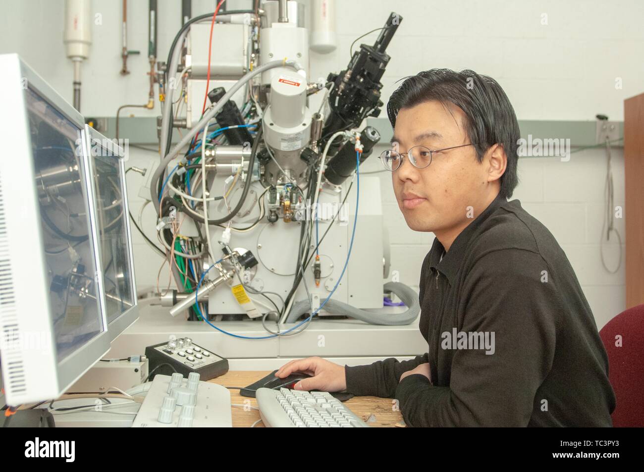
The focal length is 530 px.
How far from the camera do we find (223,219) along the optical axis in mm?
1574

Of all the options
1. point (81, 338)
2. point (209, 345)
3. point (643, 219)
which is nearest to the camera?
point (81, 338)

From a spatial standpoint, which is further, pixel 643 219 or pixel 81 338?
pixel 643 219

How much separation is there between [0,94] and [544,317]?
2.53 feet

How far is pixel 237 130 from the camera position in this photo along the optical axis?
1.60m

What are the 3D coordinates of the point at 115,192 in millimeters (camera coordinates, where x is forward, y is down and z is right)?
(1092, -91, -429)

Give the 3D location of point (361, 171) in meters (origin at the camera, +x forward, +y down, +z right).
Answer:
(2.63, -0.32, 0.20)

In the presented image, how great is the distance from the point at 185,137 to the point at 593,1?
91.8 inches

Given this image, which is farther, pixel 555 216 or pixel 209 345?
pixel 555 216

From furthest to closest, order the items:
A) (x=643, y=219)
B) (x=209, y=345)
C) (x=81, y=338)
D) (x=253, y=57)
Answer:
(x=643, y=219)
(x=253, y=57)
(x=209, y=345)
(x=81, y=338)

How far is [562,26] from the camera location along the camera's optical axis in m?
2.69

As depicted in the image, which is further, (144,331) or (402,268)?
(402,268)

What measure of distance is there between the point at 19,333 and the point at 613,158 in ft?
9.45

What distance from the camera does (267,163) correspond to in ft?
5.30

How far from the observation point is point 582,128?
266 cm

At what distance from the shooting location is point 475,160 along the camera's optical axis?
1028 mm

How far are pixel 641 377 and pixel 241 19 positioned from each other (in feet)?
5.07

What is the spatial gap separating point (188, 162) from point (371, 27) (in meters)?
1.41

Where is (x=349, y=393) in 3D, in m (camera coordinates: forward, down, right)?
(1.14, 0.34, 0.06)

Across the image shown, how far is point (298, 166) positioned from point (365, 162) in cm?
105

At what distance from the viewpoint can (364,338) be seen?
1.49 metres

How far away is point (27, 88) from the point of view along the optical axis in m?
0.61

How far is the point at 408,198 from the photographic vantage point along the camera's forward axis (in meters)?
1.06
